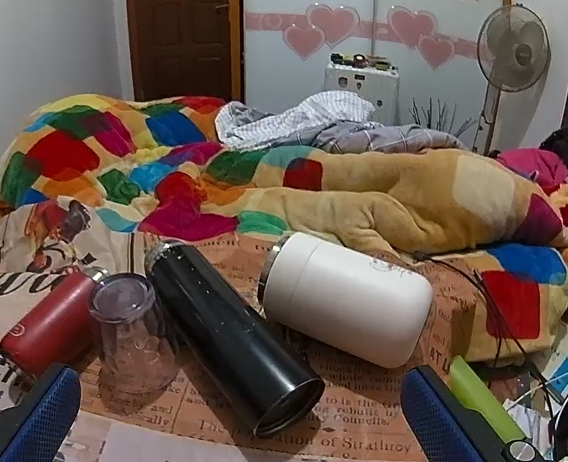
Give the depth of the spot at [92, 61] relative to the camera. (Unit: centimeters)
216.4
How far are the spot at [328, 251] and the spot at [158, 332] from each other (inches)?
5.9
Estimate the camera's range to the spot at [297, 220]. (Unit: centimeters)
67.6
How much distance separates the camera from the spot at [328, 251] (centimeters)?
31.4
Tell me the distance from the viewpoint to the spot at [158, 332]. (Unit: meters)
0.274
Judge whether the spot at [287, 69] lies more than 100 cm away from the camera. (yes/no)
Yes.
